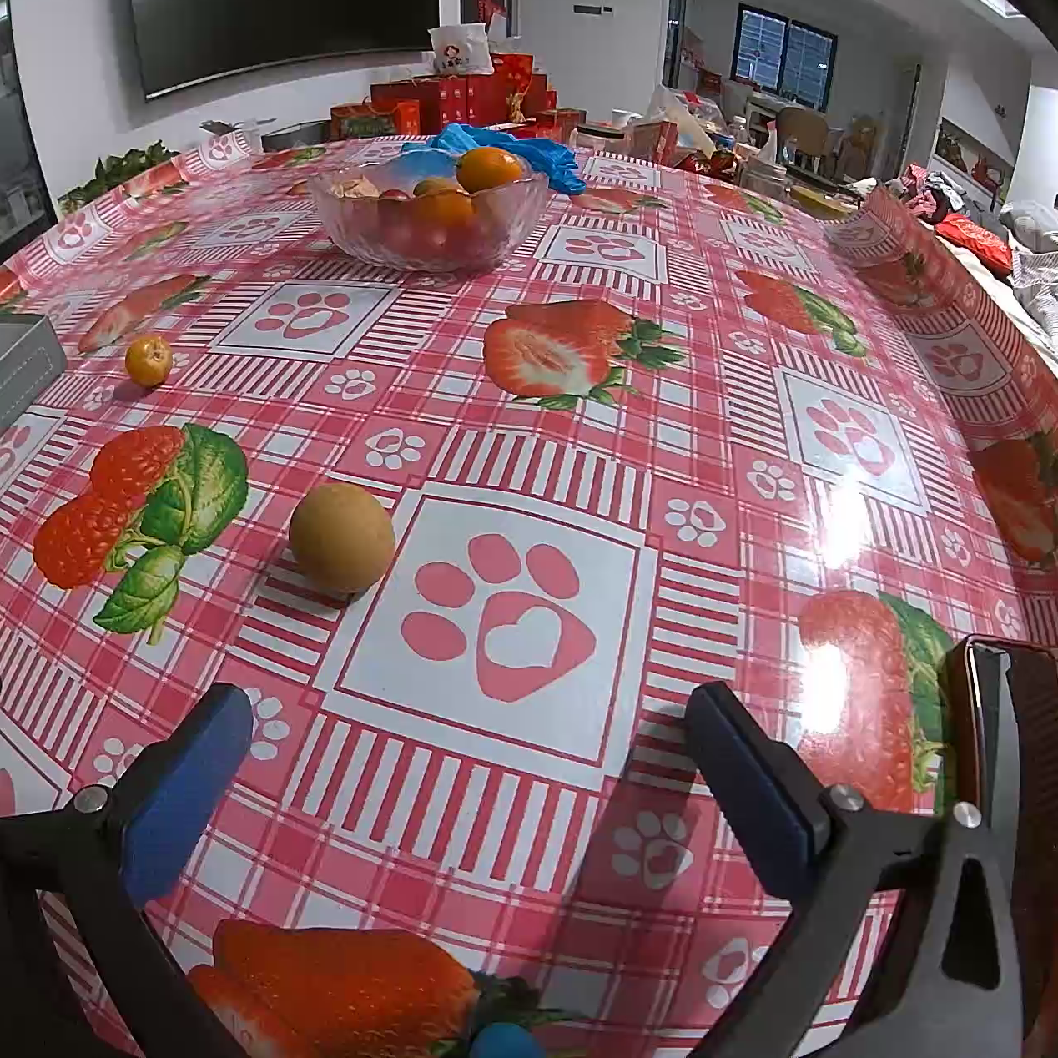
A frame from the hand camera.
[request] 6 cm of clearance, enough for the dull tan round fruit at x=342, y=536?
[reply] yes
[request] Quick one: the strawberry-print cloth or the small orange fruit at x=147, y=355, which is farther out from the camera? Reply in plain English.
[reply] My answer is the small orange fruit.
